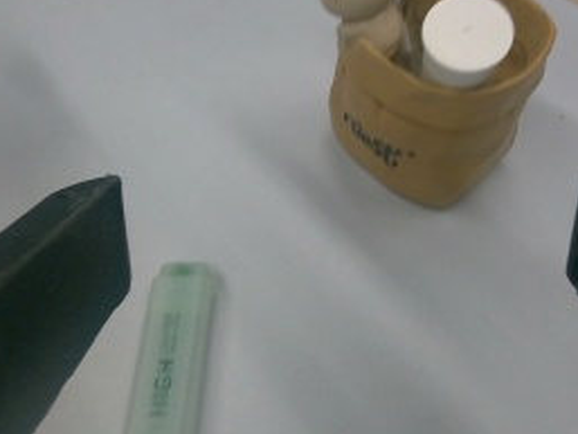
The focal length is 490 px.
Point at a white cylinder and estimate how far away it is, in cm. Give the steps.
Pixel: (468, 25)
Edge pixels: (423, 39), (511, 39)
Apparent size = 511 − 423 = 88 px
Physical size ≈ 2.6 cm
Distance from the camera = focal length × physical size / apparent size = 490 × 2.6 / 88 = 14.5 cm
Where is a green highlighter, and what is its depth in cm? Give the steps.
Pixel: (174, 340)
Edge pixels: (140, 346), (205, 354)
Apparent size = √((205 − 140)² + (354 − 346)²) = 65 px
Physical size ≈ 2.5 cm
Distance from the camera = focal length × physical size / apparent size = 490 × 2.5 / 65 = 18.8 cm
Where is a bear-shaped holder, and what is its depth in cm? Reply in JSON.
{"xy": [426, 133], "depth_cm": 18.1}
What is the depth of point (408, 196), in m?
0.219
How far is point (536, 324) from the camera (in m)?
0.188
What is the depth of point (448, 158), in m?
0.189
